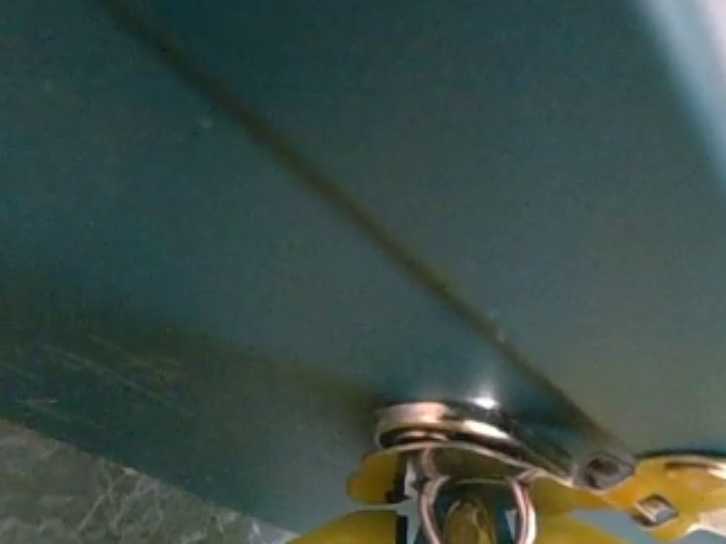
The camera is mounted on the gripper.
<question>How far off is the blue box at (185, 32) from the spot at (311, 374)?
[A] 0.055 m
[B] 0.082 m
[C] 0.036 m
[D] 0.024 m</question>
<answer>[C] 0.036 m</answer>
<question>Judging from the image, how far is the spot at (410, 527) from the spot at (527, 419)?</question>
<answer>0.017 m</answer>
<question>Can you measure the spot at (500, 390) to the spot at (214, 381)?</question>
<answer>0.024 m</answer>
<question>farther from camera: the blue box at (185, 32) than the spot at (41, 419)?
[A] Yes
[B] No</question>
<answer>[B] No</answer>
<question>In this picture, how far from the camera is the spot at (421, 509)?
[A] 0.077 m
[B] 0.033 m
[C] 0.051 m
[D] 0.022 m</question>
<answer>[A] 0.077 m</answer>
<question>How far off is the spot at (311, 374) from whoever took this picture?
[A] 0.035 m
[B] 0.072 m</question>
<answer>[B] 0.072 m</answer>
<question>what's the real distance the spot at (421, 509) to the spot at (41, 419)
[A] 0.037 m
[B] 0.175 m
[C] 0.062 m
[D] 0.104 m</question>
<answer>[A] 0.037 m</answer>
<question>depth from camera for the spot at (214, 381)
[A] 0.114 m
[B] 0.075 m</question>
<answer>[B] 0.075 m</answer>
